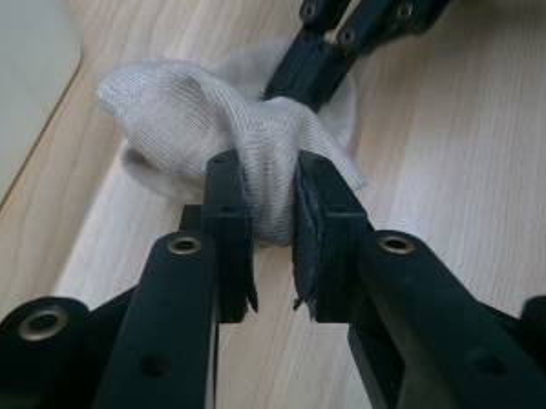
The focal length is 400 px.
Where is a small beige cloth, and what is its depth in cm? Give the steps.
Location: (187, 117)
Edges: (176, 61), (289, 244)
Size in the image = √((289 − 176)² + (244 − 61)²) = 215 px
True size ≈ 5.9 cm
Depth = focal length × true size / size in the image = 400 × 5.9 / 215 = 11.0 cm
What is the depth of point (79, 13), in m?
0.234
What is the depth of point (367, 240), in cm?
7.7
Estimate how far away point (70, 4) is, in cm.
23.7
